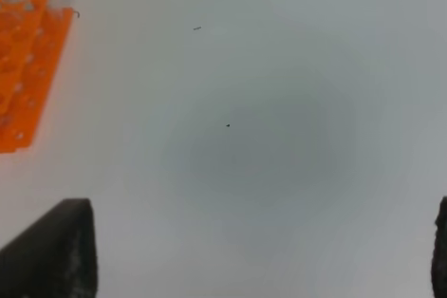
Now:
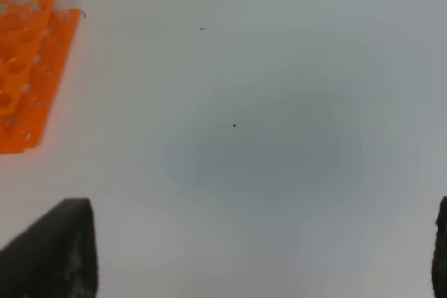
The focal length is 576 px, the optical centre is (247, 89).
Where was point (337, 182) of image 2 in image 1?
[330, 182]
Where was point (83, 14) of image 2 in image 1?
[76, 14]
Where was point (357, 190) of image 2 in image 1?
[350, 190]
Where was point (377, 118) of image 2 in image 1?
[370, 118]
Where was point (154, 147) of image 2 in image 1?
[147, 147]
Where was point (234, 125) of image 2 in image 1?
[228, 125]
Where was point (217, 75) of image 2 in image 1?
[211, 75]
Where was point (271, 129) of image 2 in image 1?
[265, 129]
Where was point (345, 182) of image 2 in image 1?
[339, 182]
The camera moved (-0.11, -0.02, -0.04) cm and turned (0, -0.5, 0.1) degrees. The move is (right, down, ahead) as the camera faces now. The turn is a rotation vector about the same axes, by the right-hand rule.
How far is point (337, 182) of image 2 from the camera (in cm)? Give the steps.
Same point in image 1: (330, 182)
Lens distortion: small
Corrected for the turn = (330, 182) rotated by (0, 0.5, -0.1) degrees = (335, 182)
Disparity in x = 335 − 337 = -2 px, too small to triangulate
Depth ≈ 42.1 cm
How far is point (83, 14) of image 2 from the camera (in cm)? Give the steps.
Same point in image 1: (76, 14)
Lens distortion: small
Corrected for the turn = (76, 14) rotated by (0, 0.5, -0.1) degrees = (81, 14)
Disparity in x = 81 − 83 = -2 px, too small to triangulate
Depth ≈ 57.4 cm
